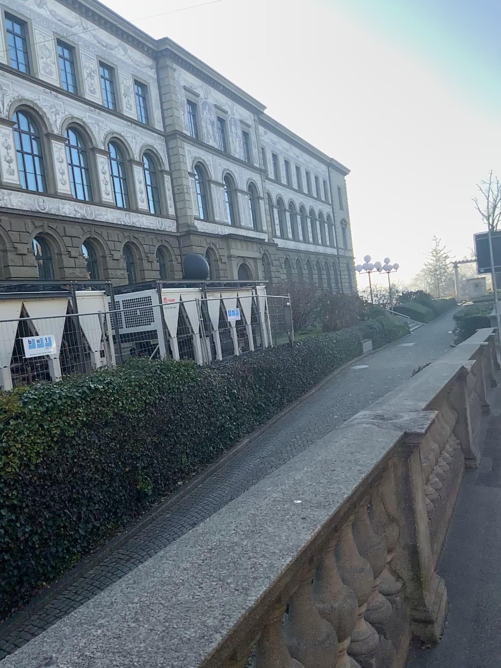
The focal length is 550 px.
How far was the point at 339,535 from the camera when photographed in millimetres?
2098

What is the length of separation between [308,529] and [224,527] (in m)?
0.22

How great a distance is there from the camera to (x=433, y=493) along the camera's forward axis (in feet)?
10.0

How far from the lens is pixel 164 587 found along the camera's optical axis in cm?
111

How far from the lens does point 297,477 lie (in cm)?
184

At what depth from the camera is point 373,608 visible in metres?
2.38

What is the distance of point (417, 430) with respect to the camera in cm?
266

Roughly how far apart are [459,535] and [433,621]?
53.9 inches

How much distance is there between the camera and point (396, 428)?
257 centimetres

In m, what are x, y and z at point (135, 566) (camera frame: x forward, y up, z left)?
(1.27, -0.55, 0.26)

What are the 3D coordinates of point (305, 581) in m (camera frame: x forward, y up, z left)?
(1.78, -0.82, -0.18)

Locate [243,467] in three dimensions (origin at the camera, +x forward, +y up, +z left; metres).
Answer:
(2.12, -0.54, 0.03)

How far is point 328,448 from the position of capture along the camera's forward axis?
221 cm

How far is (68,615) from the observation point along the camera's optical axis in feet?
3.51
